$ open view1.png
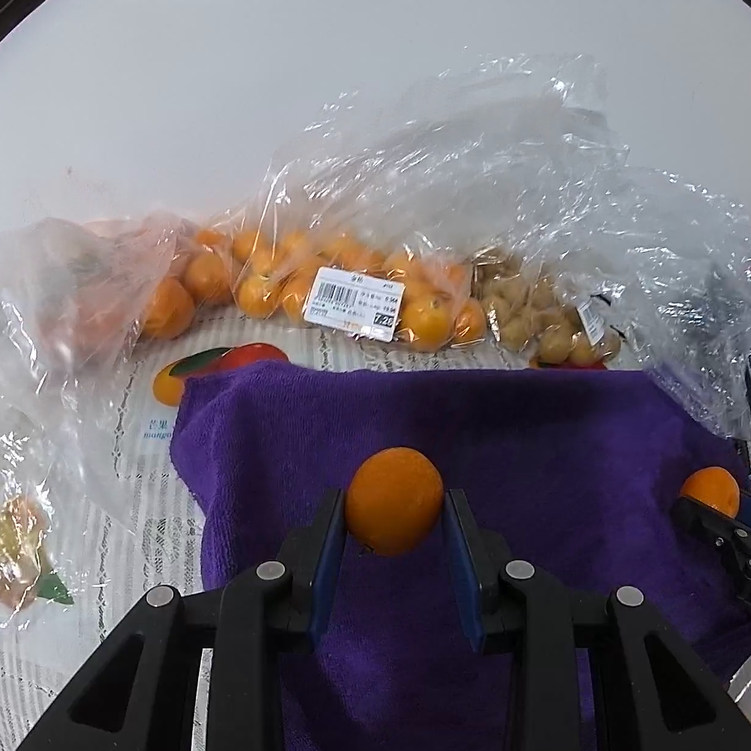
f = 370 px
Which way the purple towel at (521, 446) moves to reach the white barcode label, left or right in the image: left.
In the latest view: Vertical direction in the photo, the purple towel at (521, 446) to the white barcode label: up.
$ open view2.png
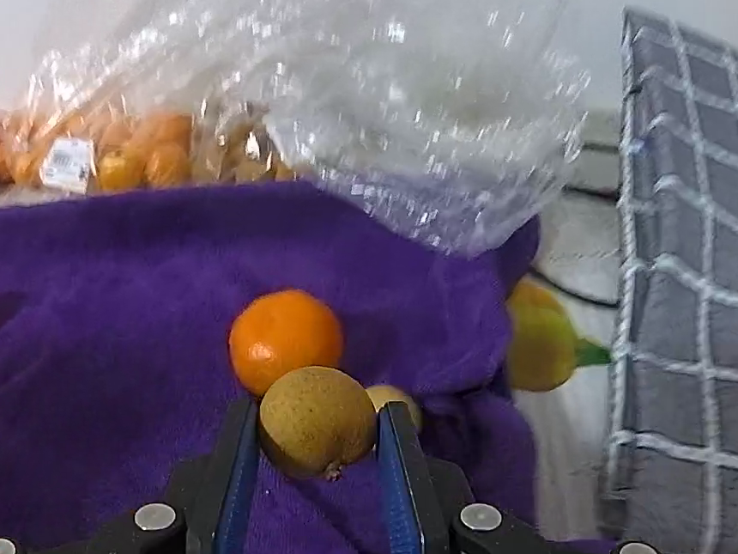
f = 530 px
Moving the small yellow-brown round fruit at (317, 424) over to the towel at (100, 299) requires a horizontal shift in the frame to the left.
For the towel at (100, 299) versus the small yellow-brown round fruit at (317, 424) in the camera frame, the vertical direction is up.
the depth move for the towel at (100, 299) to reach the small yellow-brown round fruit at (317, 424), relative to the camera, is closer
